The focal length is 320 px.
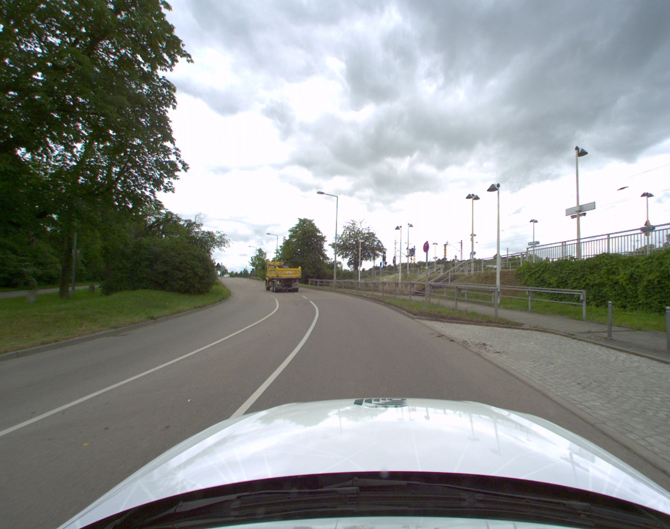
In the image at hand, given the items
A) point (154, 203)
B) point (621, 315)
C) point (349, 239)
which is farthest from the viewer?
point (349, 239)

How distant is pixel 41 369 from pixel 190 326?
5.28 metres

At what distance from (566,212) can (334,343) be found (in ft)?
50.3

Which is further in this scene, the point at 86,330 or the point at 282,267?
the point at 282,267

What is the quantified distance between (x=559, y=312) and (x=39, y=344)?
16176mm

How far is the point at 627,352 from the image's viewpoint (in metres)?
5.62

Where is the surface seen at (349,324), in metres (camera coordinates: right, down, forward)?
(0.58, 2.03, 10.97)

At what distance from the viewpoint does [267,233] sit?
70.0 meters

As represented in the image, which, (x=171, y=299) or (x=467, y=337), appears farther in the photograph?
(x=171, y=299)

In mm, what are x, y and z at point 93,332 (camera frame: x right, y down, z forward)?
(-7018, 2020, 10438)

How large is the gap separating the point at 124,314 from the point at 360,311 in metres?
9.30

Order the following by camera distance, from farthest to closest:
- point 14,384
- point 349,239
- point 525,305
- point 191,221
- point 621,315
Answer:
point 191,221 → point 349,239 → point 525,305 → point 621,315 → point 14,384

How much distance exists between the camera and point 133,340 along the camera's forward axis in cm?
971

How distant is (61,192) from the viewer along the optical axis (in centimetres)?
1515

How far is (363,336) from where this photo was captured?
8539 mm

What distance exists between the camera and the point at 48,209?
1454 centimetres

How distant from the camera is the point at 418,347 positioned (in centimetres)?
691

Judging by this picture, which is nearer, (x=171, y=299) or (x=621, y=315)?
(x=621, y=315)

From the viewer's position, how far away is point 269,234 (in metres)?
70.2

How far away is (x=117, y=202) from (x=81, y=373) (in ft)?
40.4

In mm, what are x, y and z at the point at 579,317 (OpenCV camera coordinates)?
(8732, 1870, 10337)

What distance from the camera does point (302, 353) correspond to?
22.5 feet

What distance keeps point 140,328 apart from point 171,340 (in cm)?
366
